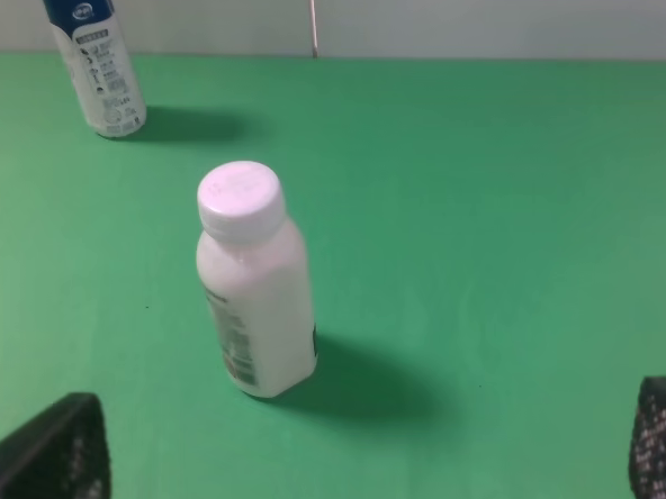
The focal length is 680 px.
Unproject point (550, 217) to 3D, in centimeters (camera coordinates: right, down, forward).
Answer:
(15.9, -2.3, 50.1)

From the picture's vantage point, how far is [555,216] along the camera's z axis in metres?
0.502

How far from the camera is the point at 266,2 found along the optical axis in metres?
0.624

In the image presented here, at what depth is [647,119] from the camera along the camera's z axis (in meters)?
0.577

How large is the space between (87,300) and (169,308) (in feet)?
0.188

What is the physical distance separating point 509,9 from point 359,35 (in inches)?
5.35

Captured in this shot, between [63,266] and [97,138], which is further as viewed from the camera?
[97,138]

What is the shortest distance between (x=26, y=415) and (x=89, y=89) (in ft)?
0.855

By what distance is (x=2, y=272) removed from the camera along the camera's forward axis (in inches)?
19.11

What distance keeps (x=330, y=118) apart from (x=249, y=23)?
0.430ft

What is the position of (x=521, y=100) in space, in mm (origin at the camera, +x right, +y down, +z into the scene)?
(165, -131, 600)

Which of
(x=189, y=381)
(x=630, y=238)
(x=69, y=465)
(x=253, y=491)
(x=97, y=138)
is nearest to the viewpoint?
(x=69, y=465)

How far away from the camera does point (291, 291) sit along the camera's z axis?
13.43 inches

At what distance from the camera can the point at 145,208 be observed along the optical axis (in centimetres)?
52.4

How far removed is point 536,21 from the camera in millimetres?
618

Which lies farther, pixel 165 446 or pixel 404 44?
pixel 404 44

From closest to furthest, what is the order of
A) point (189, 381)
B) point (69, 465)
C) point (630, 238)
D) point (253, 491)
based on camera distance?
1. point (69, 465)
2. point (253, 491)
3. point (189, 381)
4. point (630, 238)

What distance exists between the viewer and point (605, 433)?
15.15 inches

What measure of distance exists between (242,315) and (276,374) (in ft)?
0.228

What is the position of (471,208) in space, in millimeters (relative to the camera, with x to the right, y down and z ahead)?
(104, -31, 510)

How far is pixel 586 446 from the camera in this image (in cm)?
38.0

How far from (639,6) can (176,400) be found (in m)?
0.509

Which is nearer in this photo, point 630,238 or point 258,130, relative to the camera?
point 630,238
